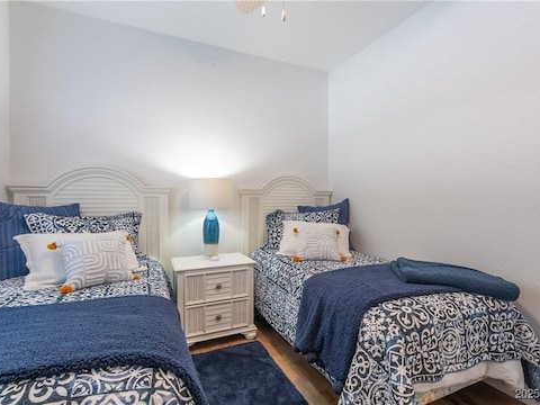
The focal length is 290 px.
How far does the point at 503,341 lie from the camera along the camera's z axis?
4.46 ft

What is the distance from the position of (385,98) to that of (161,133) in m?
1.99

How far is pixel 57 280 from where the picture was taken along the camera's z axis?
167 centimetres

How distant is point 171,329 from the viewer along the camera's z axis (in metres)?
1.16

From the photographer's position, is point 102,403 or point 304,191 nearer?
point 102,403

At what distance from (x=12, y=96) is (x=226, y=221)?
70.9 inches

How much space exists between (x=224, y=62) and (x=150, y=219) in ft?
5.28

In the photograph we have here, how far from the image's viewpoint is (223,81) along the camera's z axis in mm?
2764

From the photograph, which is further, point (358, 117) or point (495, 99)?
point (358, 117)

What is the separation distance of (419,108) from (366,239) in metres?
1.24

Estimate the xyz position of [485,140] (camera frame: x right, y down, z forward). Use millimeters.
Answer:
(1378, -399, 1728)

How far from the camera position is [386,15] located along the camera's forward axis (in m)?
2.20

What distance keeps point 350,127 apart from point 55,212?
258 centimetres

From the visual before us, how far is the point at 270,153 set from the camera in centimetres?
296

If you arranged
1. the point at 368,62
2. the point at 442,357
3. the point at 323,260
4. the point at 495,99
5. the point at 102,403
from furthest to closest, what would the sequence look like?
the point at 368,62
the point at 323,260
the point at 495,99
the point at 442,357
the point at 102,403

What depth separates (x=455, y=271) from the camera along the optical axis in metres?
1.58

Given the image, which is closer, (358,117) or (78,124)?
(78,124)

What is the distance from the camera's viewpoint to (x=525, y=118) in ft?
5.01

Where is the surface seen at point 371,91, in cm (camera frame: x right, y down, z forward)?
(96, -104, 262)

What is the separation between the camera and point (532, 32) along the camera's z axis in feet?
4.88

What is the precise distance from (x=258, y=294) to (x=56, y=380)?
1.82m

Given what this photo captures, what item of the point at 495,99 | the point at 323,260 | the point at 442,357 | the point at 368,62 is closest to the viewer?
the point at 442,357

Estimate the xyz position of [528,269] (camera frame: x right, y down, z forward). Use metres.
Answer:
(1.46, 0.38, 1.51)
